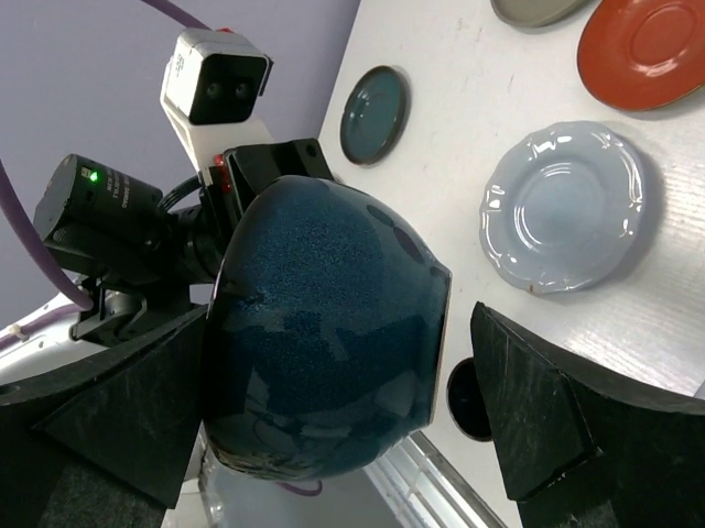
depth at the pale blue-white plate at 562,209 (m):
0.374
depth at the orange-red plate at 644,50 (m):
0.331
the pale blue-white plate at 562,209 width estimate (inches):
5.7
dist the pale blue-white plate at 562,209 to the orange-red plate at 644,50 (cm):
13.4
